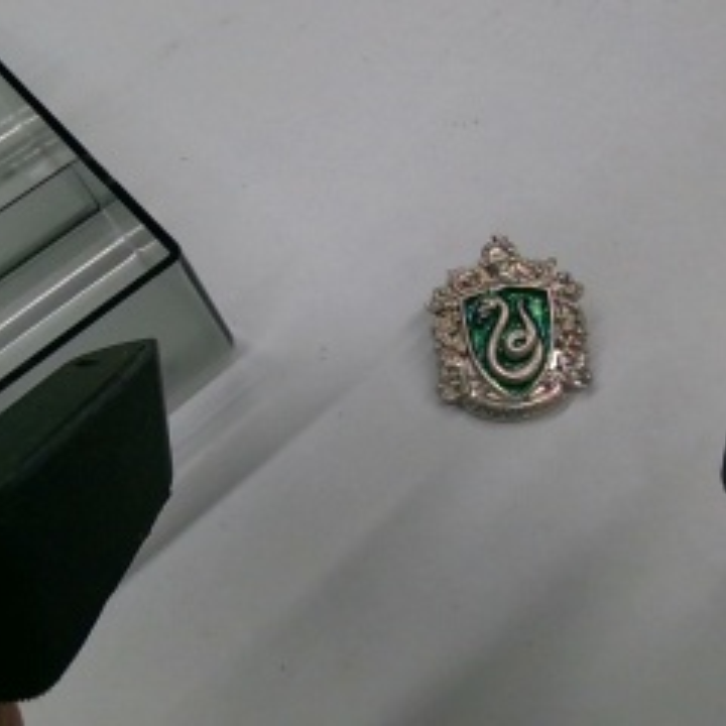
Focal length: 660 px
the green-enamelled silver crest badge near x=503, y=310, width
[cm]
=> 3 centimetres
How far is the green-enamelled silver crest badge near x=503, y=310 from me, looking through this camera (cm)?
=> 14 centimetres
